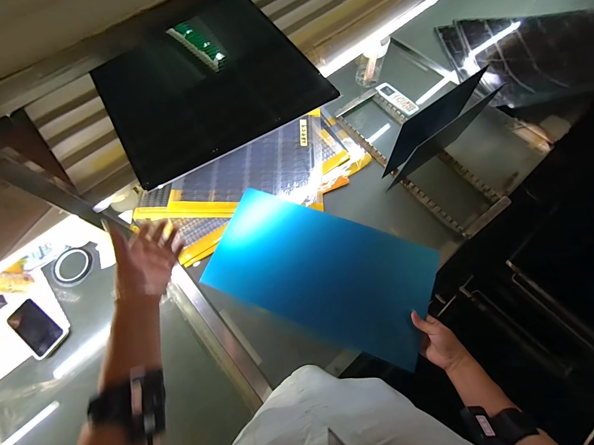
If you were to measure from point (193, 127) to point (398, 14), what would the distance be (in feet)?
1.957

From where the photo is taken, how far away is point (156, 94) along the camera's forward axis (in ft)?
1.680

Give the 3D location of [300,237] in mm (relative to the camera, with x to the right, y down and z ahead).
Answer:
(8, 37, 681)

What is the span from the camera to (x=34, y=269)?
706 millimetres

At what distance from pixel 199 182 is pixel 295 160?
0.955 ft

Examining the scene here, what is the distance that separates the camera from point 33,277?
27.59 inches

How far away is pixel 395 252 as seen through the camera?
61.5cm

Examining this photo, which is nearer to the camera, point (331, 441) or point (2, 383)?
point (331, 441)

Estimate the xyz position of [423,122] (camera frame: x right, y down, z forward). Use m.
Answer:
(0.342, -0.269, 0.728)

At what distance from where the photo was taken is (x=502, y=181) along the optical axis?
80.4 cm

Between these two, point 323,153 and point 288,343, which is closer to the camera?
point 288,343

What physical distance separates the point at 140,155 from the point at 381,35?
0.691 metres

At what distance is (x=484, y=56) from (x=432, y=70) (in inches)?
7.65

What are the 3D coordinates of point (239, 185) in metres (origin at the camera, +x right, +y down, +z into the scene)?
(-0.166, -0.107, 0.786)

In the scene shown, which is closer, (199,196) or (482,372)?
(482,372)

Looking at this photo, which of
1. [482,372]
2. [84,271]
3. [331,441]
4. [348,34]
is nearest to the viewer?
[331,441]

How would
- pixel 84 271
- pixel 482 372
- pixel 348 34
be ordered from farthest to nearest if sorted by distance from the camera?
pixel 84 271, pixel 348 34, pixel 482 372

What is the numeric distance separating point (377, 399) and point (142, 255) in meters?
0.401

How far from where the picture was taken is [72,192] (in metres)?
0.436

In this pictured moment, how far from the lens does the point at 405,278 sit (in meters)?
0.602

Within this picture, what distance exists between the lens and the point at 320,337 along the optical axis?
2.113ft

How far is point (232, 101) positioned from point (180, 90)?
108mm

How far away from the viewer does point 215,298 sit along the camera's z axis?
68.5 cm
